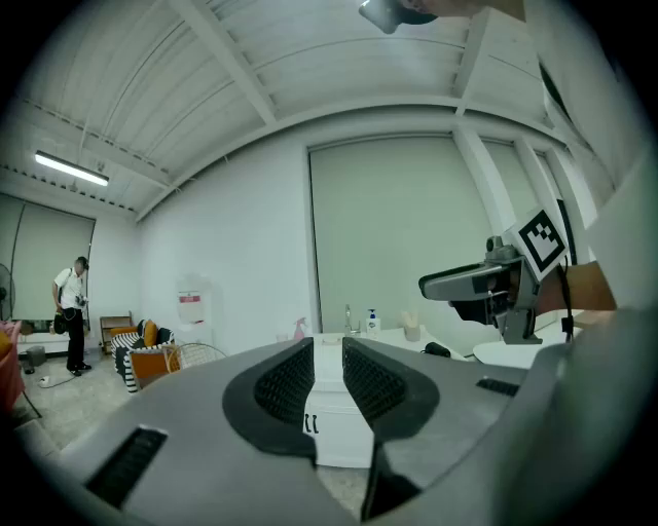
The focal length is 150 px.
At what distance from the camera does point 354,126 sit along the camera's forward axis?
123.3 cm

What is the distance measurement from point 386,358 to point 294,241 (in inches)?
46.41

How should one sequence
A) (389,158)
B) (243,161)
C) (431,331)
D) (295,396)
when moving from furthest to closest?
(243,161) → (389,158) → (431,331) → (295,396)

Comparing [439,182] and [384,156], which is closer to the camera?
[439,182]

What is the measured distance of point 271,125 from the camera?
1.208m

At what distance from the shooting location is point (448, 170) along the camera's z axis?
115.8 cm

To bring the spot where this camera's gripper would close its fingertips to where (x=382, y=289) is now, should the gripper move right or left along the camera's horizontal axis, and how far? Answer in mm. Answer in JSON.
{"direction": "right", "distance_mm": 412}

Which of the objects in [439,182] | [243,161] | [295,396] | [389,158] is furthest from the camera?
[243,161]

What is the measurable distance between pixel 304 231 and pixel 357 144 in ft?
3.677

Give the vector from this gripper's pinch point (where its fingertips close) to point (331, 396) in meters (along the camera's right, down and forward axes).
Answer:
(0.002, 0.542, 0.461)

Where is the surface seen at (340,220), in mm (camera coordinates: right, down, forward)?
(99, -371, 1308)

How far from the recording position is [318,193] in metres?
1.384

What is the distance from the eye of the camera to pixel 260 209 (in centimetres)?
130.9

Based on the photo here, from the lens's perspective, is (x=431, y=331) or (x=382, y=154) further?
(x=382, y=154)

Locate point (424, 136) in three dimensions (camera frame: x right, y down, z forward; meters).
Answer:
(1.006, -1.355, 1.224)

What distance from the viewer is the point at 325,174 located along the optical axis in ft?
4.580

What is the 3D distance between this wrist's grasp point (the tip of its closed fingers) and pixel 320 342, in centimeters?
98.8

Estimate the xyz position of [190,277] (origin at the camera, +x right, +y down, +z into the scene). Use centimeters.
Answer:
(-132.3, 14.0, 119.4)

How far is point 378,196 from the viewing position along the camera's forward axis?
126.5cm

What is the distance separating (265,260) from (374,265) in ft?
2.905

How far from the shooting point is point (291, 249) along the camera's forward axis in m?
1.189

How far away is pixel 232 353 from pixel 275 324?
60.9 cm

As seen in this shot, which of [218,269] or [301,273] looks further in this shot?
[218,269]

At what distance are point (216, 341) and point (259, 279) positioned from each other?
85.2 cm

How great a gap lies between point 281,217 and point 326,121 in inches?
45.80

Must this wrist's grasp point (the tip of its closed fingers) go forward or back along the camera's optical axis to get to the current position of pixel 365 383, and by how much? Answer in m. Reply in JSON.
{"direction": "back", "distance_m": 0.033}

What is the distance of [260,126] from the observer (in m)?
1.221
